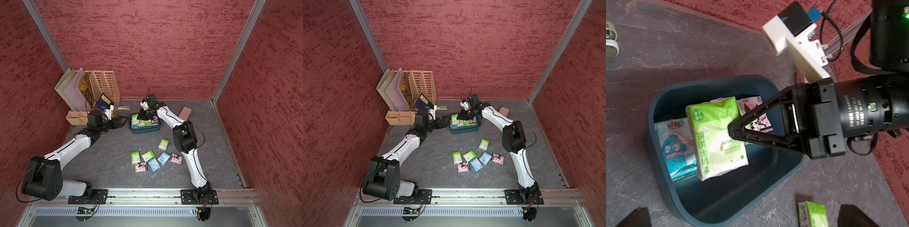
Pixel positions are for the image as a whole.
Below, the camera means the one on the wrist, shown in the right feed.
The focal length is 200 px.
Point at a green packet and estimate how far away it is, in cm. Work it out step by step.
Pixel: (717, 139)
Edges: (710, 101), (724, 174)
Size in pixels = sqrt((724 - 710)^2 + (174 - 101)^2) = 74 px
True size: about 8.7 cm
Depth = focal length * true size / size in pixels = 200 * 8.7 / 74 = 23.5 cm
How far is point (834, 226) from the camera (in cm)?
40.4
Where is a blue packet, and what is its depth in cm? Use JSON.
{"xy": [675, 149], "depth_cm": 24.4}
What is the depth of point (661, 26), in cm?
35.9
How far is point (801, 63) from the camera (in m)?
0.213
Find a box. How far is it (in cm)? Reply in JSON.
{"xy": [659, 124], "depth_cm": 24.8}
